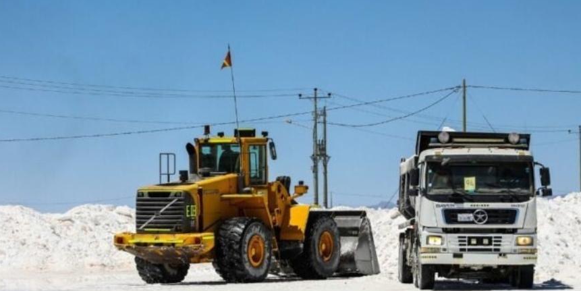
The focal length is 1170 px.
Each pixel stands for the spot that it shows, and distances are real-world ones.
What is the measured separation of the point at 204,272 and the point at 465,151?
46.4ft

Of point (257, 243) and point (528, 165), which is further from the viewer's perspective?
point (257, 243)

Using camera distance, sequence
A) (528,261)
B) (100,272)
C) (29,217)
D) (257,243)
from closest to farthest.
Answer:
(528,261)
(257,243)
(100,272)
(29,217)

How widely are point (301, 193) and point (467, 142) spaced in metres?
6.69

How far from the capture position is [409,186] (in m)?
25.8

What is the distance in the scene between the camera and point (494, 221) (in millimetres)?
22923

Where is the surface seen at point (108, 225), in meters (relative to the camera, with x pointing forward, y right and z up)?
(48.21, -7.49, -3.31)

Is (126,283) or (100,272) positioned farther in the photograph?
(100,272)

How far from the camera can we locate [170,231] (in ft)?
89.1

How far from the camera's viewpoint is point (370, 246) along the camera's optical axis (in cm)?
3174

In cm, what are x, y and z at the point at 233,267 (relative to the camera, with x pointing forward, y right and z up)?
(2690, -131, -280)

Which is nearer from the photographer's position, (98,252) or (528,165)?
(528,165)

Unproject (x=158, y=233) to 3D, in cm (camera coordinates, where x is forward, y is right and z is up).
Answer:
(2721, -308, -206)

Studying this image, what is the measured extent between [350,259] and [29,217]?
18600 mm

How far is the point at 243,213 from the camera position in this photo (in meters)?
28.8

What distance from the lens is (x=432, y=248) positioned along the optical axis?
2307cm

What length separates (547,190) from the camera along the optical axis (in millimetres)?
23041

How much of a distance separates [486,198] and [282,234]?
7937 millimetres

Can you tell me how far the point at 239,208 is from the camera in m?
28.7

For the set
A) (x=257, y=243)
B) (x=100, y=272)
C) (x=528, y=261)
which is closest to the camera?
(x=528, y=261)

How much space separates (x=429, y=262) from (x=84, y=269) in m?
18.5

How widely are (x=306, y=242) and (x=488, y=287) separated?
594 centimetres

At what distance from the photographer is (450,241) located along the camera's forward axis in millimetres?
22984
